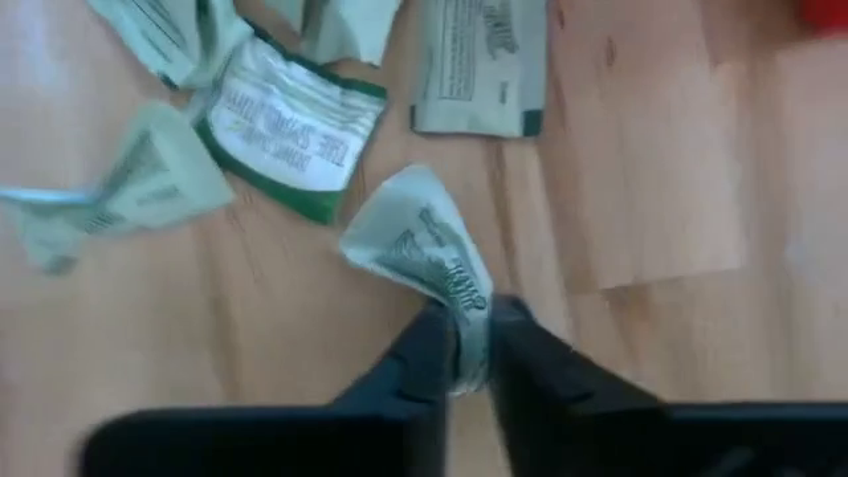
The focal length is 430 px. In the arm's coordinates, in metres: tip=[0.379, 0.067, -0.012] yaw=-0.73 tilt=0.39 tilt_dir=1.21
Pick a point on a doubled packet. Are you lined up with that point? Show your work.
Doubled packet: at (289, 117)
Where the gripper would land: (472, 313)
Error right in the image ≈ -0.043 m
Error up in the image ≈ 0.048 m
Image right, in the arm's axes = (cos(yaw), sin(yaw)) = (cos(-0.73), sin(-0.73)) = (0.745, -0.667)
Image up, in the arm's axes = (-sin(yaw), cos(yaw)) = (0.667, 0.745)
Move = error right × image right + error up × image up = -0.043 × (0.745, -0.667) + 0.048 × (0.667, 0.745) = (0.000, 0.064) m
New position = tip + move = (0.379, 0.067) + (0.000, 0.064) = (0.379, 0.131) m
Length of the move = √(0.000² + 0.064²) = 0.064 m
Lined up (within 0.02 m)? 0.064 ≥ 0.02, so no
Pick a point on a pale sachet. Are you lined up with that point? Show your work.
Pale sachet: at (478, 97)
Where the gripper would land: (472, 313)
Error right in the image ≈ 0.001 m
Error up in the image ≈ 0.052 m
Image right, in the arm's axes = (cos(yaw), sin(yaw)) = (cos(-0.73), sin(-0.73)) = (0.745, -0.667)
Image up, in the arm's axes = (-sin(yaw), cos(yaw)) = (0.667, 0.745)
Move = error right × image right + error up × image up = 0.001 × (0.745, -0.667) + 0.052 × (0.667, 0.745) = (0.035, 0.038) m
New position = tip + move = (0.379, 0.067) + (0.035, 0.038) = (0.414, 0.105) m
Length of the move = √(0.035² + 0.038²) = 0.052 m
Lined up (within 0.02 m)? 0.052 ≥ 0.02, so no
